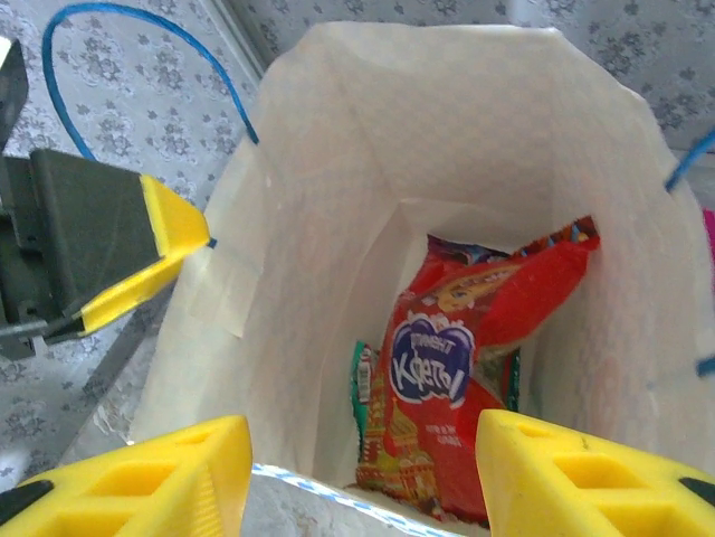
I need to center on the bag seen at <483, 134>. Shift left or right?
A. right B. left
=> A
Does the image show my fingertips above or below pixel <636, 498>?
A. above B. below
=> A
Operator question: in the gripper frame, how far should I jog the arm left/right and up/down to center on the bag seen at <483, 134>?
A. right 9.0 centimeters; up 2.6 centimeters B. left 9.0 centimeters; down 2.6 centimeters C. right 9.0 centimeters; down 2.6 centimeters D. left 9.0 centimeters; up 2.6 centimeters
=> A
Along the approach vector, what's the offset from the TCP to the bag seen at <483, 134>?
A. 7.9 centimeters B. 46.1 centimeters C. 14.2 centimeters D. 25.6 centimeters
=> D
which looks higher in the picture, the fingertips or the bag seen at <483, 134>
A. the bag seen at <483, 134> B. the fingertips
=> A
